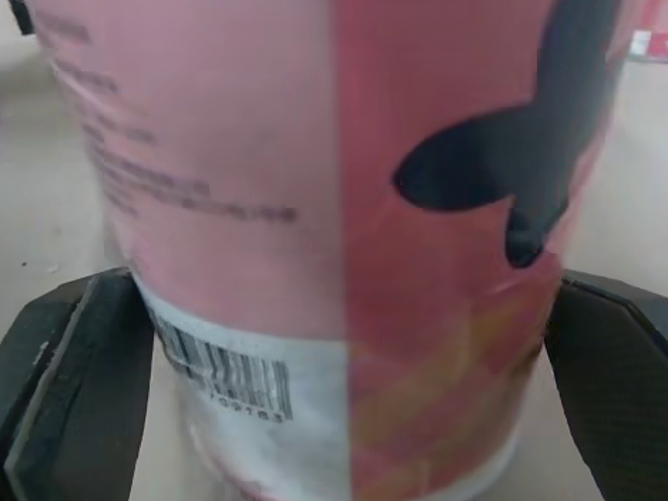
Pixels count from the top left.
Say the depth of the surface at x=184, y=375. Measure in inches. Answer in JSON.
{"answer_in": 2.9}
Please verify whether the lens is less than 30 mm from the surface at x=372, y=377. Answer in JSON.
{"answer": false}
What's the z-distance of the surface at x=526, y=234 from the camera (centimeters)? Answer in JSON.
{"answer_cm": 6.2}
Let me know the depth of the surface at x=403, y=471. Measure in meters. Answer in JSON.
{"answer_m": 0.079}
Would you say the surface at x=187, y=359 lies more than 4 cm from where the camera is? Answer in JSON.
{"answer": true}
